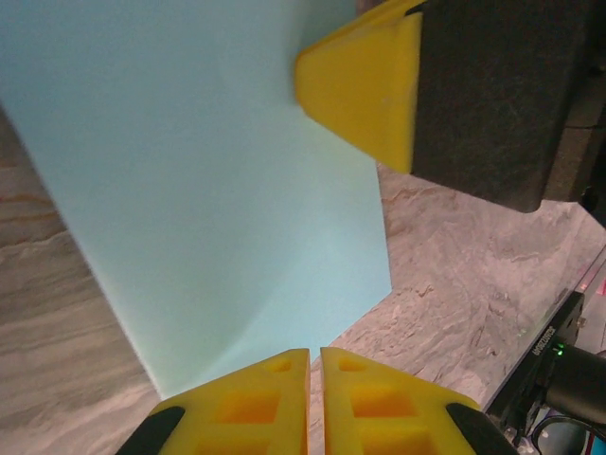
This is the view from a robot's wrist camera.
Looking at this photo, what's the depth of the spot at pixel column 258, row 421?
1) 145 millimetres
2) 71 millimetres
2)
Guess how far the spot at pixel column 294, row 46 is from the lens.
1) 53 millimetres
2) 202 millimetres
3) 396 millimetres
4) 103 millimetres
4)
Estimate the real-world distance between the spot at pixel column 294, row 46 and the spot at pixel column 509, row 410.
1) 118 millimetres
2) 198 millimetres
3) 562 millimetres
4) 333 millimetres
4)
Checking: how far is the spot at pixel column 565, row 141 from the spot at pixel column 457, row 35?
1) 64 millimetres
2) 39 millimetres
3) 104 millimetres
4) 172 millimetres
2)
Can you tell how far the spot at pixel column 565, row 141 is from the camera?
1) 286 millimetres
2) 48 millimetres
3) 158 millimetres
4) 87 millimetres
4)
